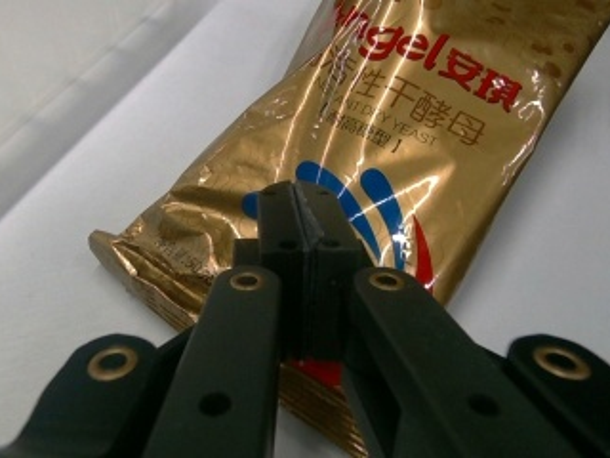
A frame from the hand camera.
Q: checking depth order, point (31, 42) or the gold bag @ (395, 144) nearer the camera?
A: gold bag @ (395, 144)
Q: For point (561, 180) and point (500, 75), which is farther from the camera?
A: point (561, 180)
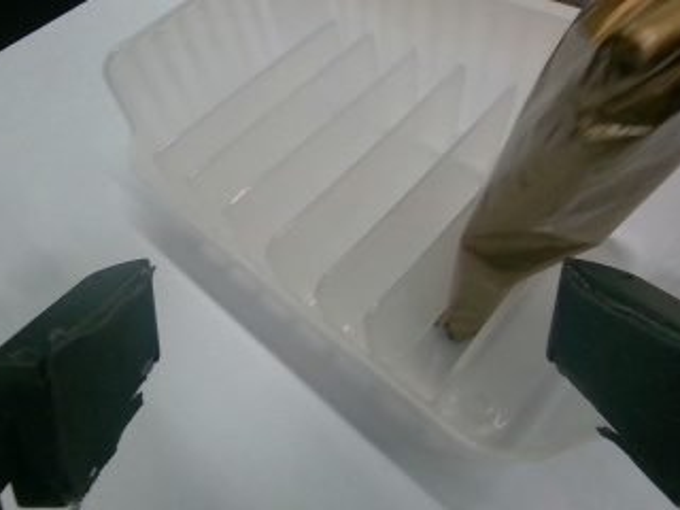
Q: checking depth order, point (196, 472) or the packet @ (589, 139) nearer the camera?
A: packet @ (589, 139)
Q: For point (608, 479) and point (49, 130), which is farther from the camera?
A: point (49, 130)
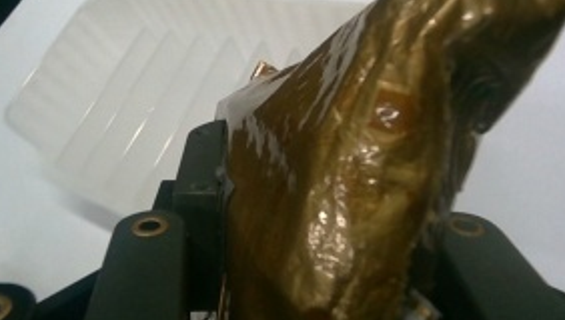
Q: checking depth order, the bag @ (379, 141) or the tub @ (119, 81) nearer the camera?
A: bag
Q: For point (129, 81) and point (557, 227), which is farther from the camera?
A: point (129, 81)
